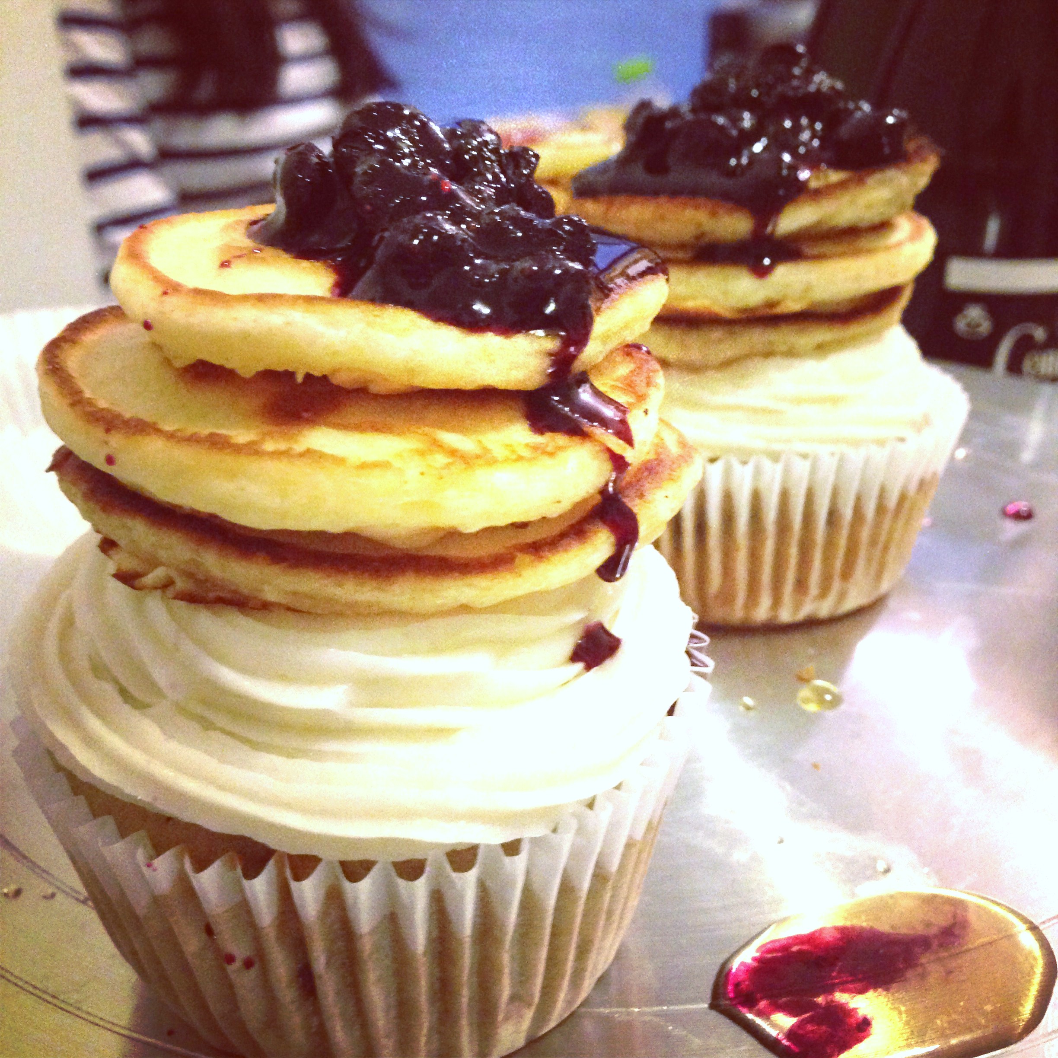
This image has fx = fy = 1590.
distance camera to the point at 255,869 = 17.0 centimetres
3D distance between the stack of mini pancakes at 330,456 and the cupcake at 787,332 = 12.2 centimetres
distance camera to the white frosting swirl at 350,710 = 16.6 centimetres
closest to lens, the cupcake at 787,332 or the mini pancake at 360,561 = The mini pancake
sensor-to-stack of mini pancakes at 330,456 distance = 15.8 centimetres
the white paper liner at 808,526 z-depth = 27.2 centimetres
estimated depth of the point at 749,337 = 26.0 centimetres
